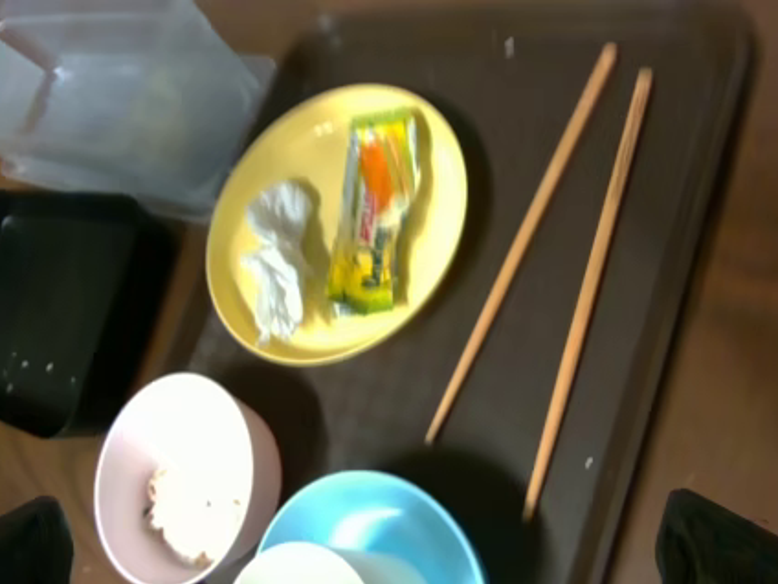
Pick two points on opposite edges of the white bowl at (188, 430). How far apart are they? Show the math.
Actual span ≈ 12.5 cm
Edge pixels: (109, 556), (253, 412)
Span in pixels = √((253 − 109)² + (556 − 412)²) = 204 px
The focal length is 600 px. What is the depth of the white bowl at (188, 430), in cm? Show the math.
Depth = focal length × actual span ÷ span in pixels = 600 × 12.5 ÷ 204 = 36.8 cm
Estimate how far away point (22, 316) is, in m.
0.520
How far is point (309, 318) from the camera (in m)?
0.374
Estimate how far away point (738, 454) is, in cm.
25.3
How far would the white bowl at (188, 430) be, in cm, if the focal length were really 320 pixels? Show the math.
Depth = focal length × actual span ÷ span in pixels = 320 × 12.5 ÷ 204 = 19.6 cm
